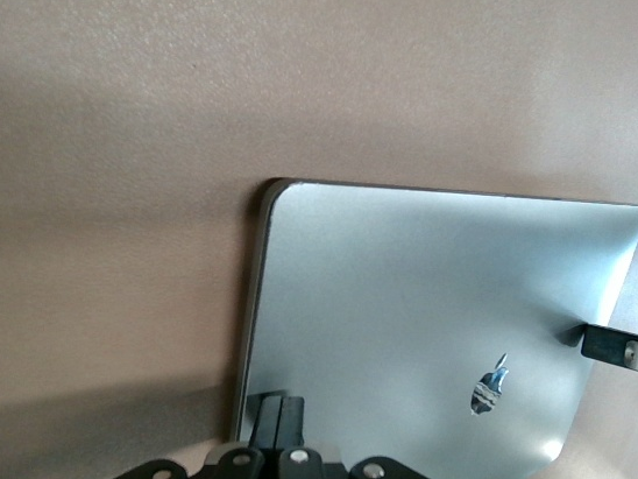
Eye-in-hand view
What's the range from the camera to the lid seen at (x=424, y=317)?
201 mm.
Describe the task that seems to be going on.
Handling a silver laptop or tablet
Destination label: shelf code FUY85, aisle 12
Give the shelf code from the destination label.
FUY85
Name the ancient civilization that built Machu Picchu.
The Inca
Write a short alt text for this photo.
A silver Apple device lies on a beige surface with dark gripper parts at the edge of the view.
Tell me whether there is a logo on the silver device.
Yes, there is a shiny logo on it.
